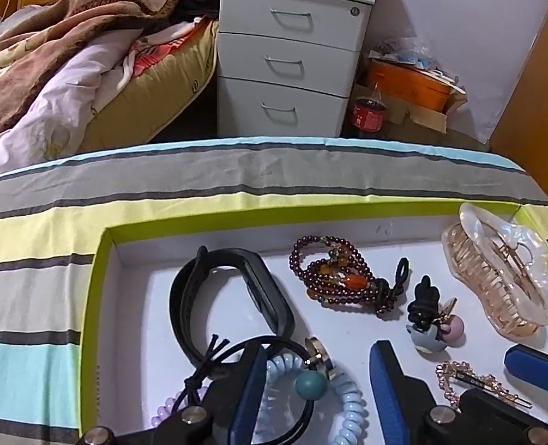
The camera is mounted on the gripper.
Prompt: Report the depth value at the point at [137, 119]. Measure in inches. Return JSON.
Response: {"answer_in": 26.6}

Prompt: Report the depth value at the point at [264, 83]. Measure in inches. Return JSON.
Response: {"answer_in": 35.2}

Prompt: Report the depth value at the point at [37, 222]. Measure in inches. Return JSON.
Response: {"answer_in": 7.9}

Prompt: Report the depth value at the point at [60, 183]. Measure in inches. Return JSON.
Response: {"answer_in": 9.0}

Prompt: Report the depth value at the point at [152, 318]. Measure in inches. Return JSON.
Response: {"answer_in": 6.2}

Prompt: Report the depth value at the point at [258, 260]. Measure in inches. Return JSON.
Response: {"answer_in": 6.5}

